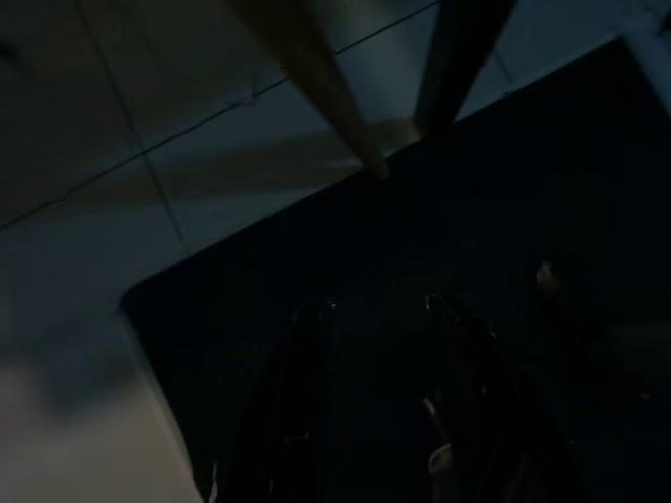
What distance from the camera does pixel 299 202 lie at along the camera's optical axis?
0.708 metres

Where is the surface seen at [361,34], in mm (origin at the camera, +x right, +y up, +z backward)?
(36, 363, -716)

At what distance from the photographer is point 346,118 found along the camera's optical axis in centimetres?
47.8

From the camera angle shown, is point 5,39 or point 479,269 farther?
point 5,39

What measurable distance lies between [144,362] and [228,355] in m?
0.150

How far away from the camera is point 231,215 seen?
723mm

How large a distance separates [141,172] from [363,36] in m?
0.455

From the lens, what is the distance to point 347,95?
45.0cm

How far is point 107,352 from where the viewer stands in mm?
732

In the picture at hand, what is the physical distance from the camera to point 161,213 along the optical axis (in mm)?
741

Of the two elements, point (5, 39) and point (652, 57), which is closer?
point (652, 57)

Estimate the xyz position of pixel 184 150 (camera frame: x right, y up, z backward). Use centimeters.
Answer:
(-27.5, 17.4, -74.9)

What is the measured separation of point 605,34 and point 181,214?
74.6 centimetres

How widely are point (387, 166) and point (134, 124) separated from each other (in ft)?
1.548

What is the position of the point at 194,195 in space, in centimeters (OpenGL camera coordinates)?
(-25.2, 9.3, -73.6)

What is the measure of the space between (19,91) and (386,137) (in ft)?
2.381

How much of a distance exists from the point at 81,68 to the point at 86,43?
2.02 inches

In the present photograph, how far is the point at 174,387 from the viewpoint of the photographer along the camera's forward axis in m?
0.712

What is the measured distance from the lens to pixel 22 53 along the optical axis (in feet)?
2.735

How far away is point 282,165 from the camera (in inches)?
28.24
